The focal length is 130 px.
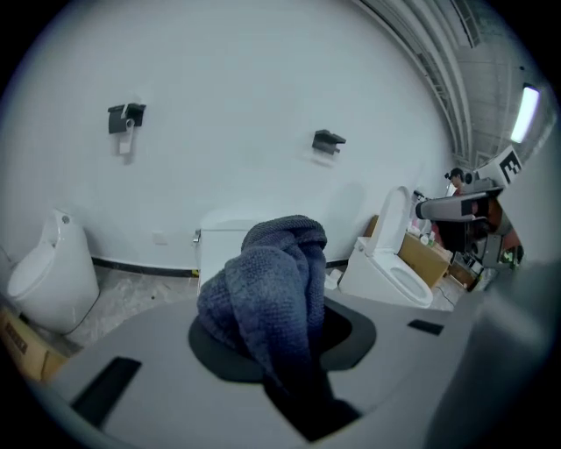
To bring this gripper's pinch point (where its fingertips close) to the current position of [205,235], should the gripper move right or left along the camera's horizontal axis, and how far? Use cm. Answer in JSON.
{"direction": "left", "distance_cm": 28.6}

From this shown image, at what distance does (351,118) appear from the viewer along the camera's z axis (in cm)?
68.2

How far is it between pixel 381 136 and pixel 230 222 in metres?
1.273

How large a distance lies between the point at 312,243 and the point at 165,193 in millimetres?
832

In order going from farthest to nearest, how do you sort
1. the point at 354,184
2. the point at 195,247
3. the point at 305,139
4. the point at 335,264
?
the point at 335,264 → the point at 354,184 → the point at 195,247 → the point at 305,139

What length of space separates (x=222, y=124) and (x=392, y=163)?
140.5 cm

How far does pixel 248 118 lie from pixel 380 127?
101.3cm

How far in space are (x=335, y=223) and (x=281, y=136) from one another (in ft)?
2.513

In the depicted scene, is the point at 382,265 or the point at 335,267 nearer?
the point at 382,265

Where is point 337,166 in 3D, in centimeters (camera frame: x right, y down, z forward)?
(39.0, -38.6, 81.8)

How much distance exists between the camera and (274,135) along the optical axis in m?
0.629

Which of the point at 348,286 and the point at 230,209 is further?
the point at 348,286

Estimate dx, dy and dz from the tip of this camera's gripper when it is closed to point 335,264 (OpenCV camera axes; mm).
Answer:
(580, 389, 1194)

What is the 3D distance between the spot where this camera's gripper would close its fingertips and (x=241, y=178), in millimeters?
679

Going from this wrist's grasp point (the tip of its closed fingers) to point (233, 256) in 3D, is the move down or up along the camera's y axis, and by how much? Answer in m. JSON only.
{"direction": "down", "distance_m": 0.087}

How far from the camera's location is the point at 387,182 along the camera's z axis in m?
1.034

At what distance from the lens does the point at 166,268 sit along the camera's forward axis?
756mm

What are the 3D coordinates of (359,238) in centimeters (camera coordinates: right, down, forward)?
(62.9, 12.1, 94.2)

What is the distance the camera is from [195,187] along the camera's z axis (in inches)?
24.62

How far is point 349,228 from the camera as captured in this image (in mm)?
1131

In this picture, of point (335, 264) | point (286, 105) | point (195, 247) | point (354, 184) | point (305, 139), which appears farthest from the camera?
point (335, 264)

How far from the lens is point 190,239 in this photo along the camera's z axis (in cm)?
74.1

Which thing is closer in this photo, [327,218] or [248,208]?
[248,208]

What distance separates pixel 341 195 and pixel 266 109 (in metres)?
0.763

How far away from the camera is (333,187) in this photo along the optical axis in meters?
0.884

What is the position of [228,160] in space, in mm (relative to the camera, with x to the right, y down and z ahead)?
(-266, -320, 622)

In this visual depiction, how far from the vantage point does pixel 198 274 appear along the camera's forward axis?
0.854 meters
